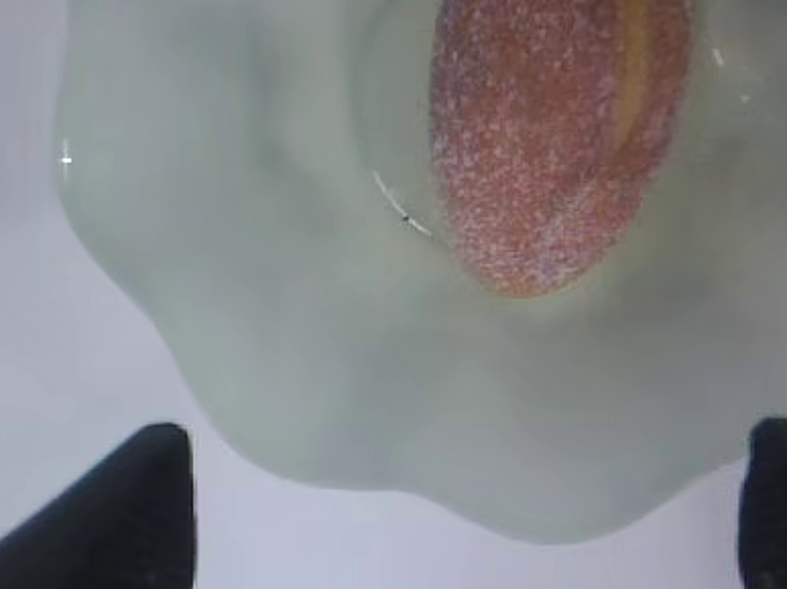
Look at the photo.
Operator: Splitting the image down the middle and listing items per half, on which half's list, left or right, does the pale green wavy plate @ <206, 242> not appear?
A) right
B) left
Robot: A) right
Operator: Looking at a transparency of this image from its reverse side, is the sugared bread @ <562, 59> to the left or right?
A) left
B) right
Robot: A) left
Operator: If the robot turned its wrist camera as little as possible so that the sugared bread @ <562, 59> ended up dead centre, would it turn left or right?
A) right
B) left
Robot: A) right
